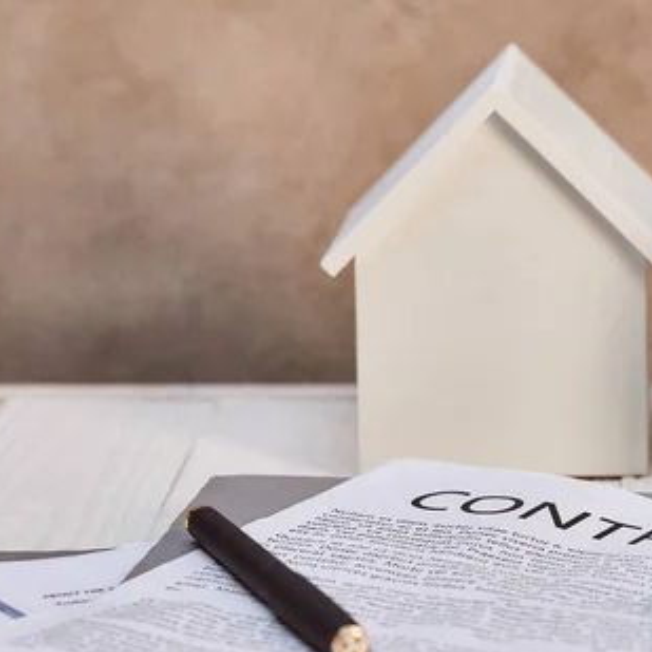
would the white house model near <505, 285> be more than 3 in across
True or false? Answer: true
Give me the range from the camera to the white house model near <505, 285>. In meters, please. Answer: about 1.023 m
